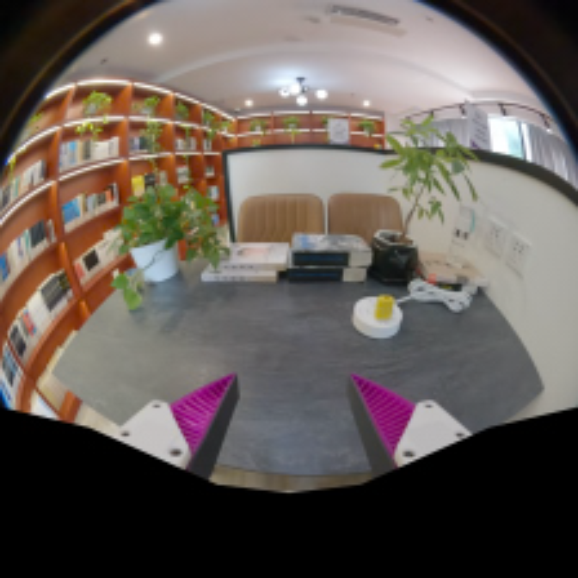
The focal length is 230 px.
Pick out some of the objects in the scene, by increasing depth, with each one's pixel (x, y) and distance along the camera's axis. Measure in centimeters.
- yellow block: [383, 310], 38.2 cm
- white round base: [365, 321], 39.7 cm
- green potted plant: [427, 174], 43.3 cm
- white cable: [419, 290], 49.8 cm
- green potted plant: [153, 223], 50.5 cm
- black plant pot: [393, 261], 51.9 cm
- book: [434, 267], 53.9 cm
- book: [347, 251], 54.0 cm
- white plant pot: [158, 261], 58.8 cm
- book: [225, 274], 59.2 cm
- brown leather chair: [259, 218], 103.9 cm
- brown leather chair: [362, 215], 104.5 cm
- green potted plant: [367, 125], 359.0 cm
- green potted plant: [292, 125], 379.7 cm

